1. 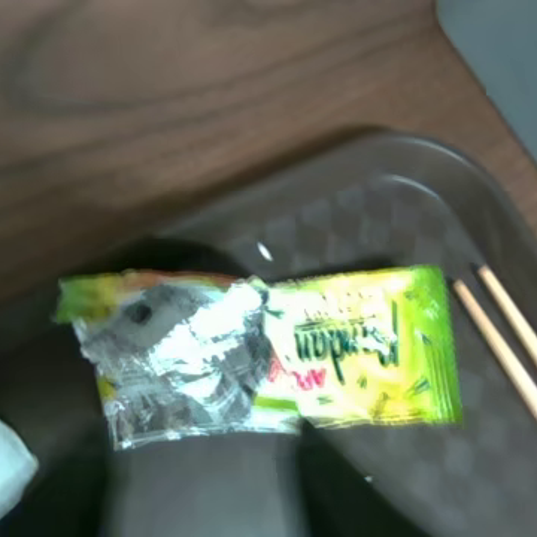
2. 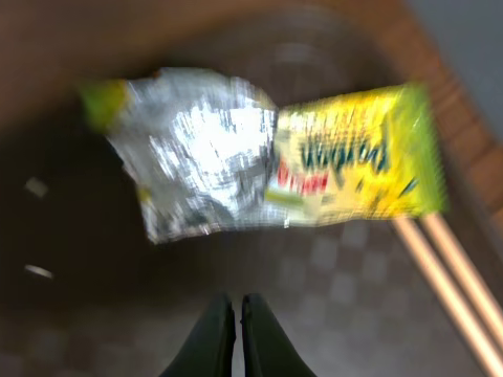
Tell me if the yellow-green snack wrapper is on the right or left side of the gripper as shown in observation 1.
Right.
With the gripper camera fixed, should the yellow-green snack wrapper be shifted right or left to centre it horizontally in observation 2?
Left.
